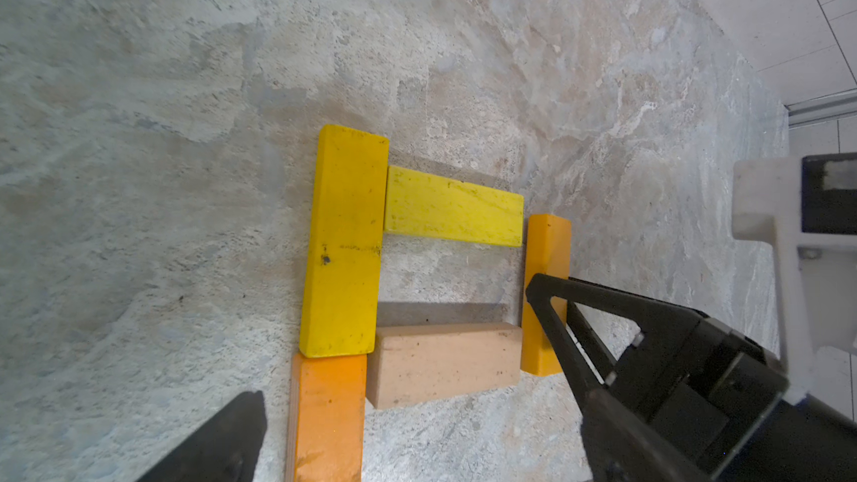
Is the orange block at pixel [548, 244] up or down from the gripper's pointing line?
down
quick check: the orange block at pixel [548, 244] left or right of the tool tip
right
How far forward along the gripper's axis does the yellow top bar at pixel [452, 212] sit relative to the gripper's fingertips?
approx. 9 centimeters
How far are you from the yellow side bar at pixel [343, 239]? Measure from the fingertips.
approx. 7 centimeters
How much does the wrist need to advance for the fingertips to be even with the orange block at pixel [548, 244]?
approx. 11 centimeters
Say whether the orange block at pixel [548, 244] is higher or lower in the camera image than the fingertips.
higher
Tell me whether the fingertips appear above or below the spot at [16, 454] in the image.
above
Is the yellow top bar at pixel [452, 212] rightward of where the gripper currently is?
yes
